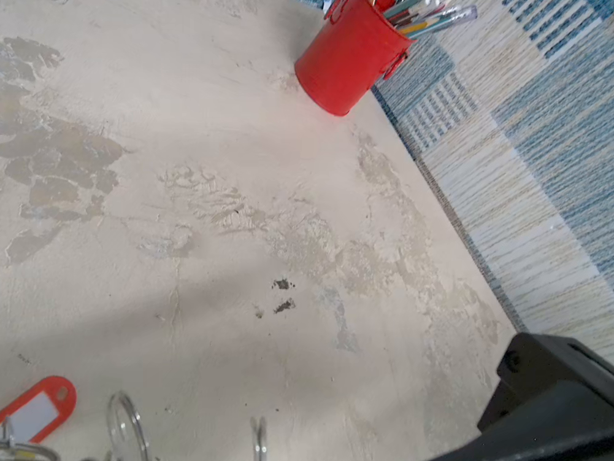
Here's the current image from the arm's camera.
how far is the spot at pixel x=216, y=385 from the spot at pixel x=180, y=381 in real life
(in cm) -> 2.5cm
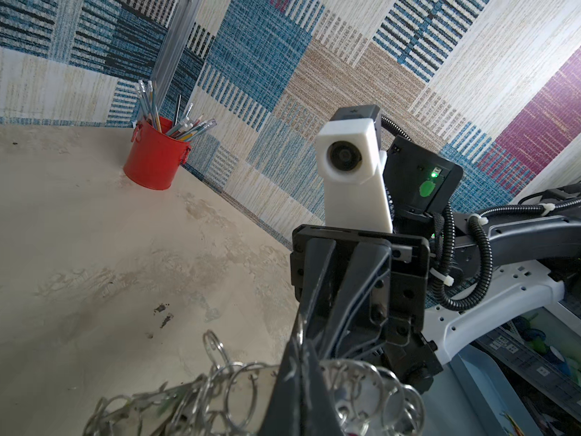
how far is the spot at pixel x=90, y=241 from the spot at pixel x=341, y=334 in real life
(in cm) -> 38.2cm
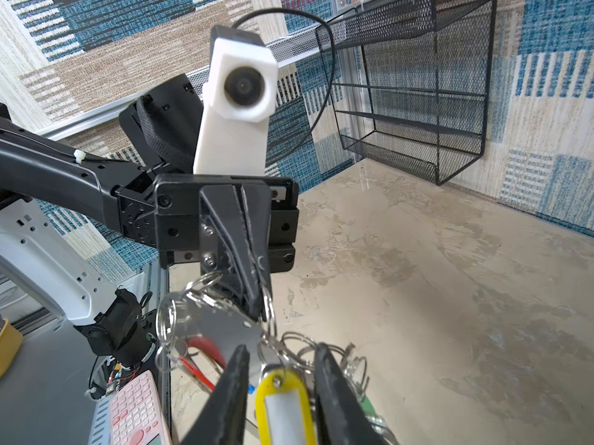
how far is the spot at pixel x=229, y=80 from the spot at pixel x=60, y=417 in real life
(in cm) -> 64.2cm
